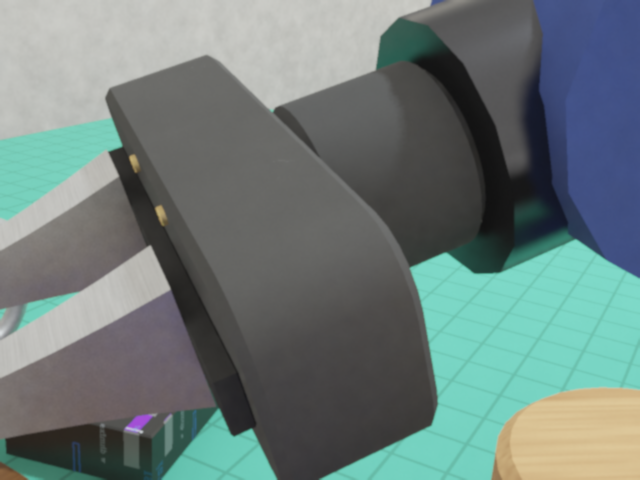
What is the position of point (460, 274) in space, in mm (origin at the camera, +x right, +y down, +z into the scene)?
(107, 26, 616)

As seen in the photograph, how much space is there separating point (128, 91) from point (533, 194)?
127 millimetres

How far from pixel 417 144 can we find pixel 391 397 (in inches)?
2.80

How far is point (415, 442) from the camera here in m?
0.40

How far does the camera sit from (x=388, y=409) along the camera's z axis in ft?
0.56

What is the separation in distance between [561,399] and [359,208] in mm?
54

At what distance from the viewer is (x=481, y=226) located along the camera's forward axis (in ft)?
0.76

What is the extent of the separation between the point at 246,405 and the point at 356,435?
0.02m

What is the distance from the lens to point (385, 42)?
0.25 metres

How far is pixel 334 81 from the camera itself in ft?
11.88

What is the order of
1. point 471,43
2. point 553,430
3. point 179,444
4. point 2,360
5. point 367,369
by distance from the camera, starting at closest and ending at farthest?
point 553,430 < point 367,369 < point 2,360 < point 471,43 < point 179,444

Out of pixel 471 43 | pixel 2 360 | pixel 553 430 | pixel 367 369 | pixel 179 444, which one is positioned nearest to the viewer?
pixel 553 430

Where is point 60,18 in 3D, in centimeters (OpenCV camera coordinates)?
(-82.1, -70.1, 255.5)

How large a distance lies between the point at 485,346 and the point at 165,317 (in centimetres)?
35.4

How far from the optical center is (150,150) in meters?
0.21

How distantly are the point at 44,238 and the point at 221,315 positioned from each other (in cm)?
9.6

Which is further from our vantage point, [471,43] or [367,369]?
[471,43]

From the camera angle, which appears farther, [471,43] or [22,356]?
[471,43]

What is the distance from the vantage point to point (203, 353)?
17.2 centimetres

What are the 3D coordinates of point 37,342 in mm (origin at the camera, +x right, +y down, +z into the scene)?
(-64, 23, 183)

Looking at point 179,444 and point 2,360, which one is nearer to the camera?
point 2,360

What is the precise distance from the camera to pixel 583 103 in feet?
0.63

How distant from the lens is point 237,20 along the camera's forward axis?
10.173 feet
